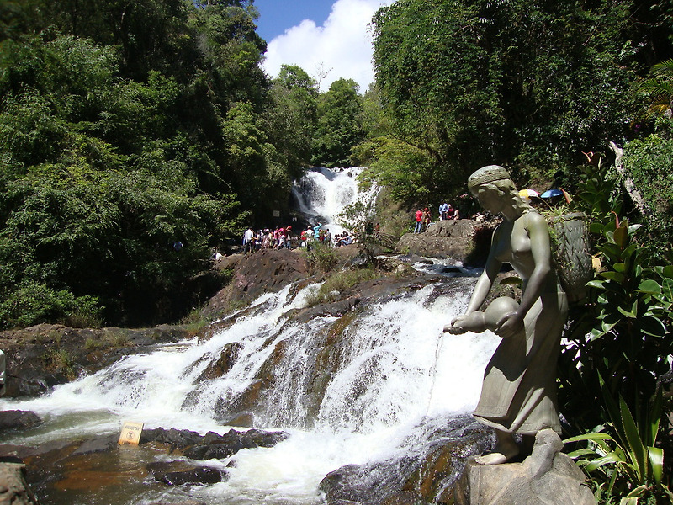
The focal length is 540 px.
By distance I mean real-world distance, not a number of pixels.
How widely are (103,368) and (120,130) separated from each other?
34.9ft

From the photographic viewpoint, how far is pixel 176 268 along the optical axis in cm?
1897

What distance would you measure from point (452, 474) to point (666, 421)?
2275mm

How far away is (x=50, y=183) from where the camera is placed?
618 inches

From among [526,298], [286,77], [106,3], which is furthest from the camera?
[286,77]

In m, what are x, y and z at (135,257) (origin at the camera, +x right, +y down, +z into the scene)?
(-6.88, 0.19, 18.27)

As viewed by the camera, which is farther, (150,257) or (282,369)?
(150,257)

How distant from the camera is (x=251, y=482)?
6.71 m

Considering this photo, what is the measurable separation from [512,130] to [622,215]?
9.01 meters

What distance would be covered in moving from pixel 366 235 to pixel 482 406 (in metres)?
11.8

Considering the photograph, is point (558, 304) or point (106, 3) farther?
point (106, 3)

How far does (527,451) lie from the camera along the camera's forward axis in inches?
144

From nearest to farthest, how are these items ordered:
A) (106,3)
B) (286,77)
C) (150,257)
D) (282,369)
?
1. (282,369)
2. (150,257)
3. (106,3)
4. (286,77)

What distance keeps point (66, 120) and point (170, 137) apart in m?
5.38

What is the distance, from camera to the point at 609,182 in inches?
175

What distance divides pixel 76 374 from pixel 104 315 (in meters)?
4.92

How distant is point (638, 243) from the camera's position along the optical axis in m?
4.86

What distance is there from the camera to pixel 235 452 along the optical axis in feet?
25.2

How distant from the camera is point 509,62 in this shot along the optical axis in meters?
13.2

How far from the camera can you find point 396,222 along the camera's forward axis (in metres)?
26.5

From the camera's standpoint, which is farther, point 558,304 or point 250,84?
point 250,84

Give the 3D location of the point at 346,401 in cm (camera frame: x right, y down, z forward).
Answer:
(16, 241, 870)

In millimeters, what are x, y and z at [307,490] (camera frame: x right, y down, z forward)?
(-346, 2837, 6387)
